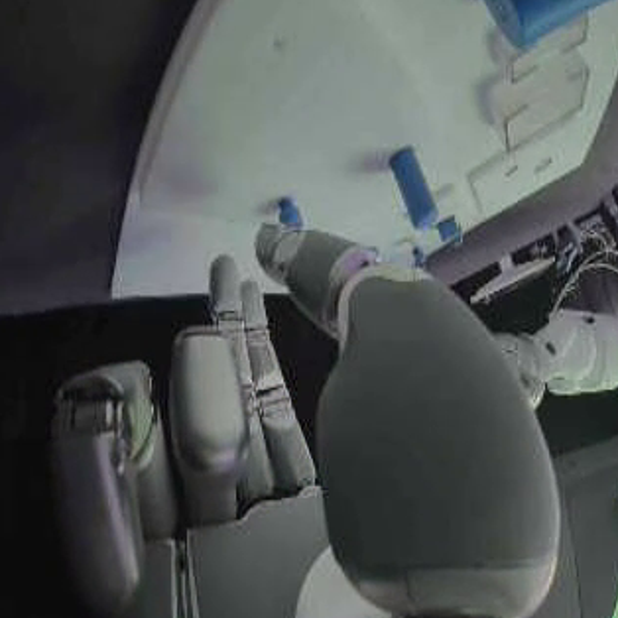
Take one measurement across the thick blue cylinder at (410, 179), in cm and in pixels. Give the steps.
Actual size: about 4.1 cm
Edges: (399, 152), (429, 227)
Size in pixels = sqrt((429 - 399)^2 + (227 - 152)^2) = 81 px
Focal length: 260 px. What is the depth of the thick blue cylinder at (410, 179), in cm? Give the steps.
Distance from the camera = focal length * actual size / size in pixels = 260 * 4.1 / 81 = 13.2 cm
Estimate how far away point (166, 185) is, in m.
0.109
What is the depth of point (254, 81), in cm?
8.3
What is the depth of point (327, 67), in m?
0.089
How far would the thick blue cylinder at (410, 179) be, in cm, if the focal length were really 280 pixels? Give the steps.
Distance from the camera = focal length * actual size / size in pixels = 280 * 4.1 / 81 = 14.2 cm
